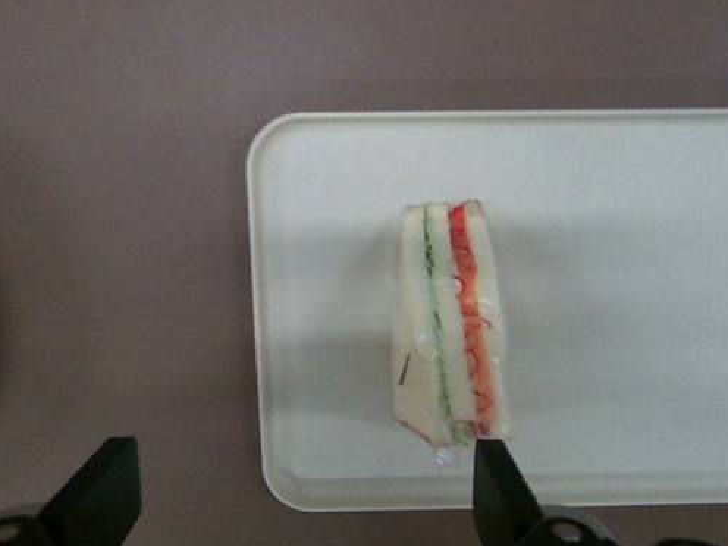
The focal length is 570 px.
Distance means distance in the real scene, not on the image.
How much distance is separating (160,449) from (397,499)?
0.168 m

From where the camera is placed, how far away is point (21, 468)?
0.392 m

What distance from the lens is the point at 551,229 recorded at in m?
0.363

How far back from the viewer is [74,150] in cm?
34.6

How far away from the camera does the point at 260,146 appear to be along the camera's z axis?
1.131ft

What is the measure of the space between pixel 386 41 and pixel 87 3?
17.8 centimetres

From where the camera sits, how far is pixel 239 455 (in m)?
0.395

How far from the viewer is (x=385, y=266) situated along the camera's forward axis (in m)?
0.365

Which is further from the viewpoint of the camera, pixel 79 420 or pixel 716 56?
pixel 79 420

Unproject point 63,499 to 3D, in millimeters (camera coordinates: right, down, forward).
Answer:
(-61, 46, 115)

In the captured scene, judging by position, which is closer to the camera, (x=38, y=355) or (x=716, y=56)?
(x=716, y=56)

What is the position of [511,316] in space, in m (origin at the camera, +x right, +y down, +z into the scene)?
(0.096, 0.028, 0.375)

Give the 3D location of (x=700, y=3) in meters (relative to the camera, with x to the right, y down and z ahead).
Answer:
(0.199, -0.160, 0.336)

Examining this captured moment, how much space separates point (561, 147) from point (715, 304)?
149 mm

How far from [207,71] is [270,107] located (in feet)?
0.142

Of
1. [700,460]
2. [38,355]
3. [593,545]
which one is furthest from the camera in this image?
[700,460]

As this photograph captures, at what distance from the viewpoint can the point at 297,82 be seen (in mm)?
341

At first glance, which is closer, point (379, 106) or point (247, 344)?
point (379, 106)

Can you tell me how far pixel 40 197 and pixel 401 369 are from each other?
24.8cm

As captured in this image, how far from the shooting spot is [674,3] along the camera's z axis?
336 millimetres

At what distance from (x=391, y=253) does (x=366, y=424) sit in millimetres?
120

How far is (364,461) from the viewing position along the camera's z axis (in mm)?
395

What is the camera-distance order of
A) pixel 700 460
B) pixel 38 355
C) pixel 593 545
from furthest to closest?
1. pixel 700 460
2. pixel 38 355
3. pixel 593 545
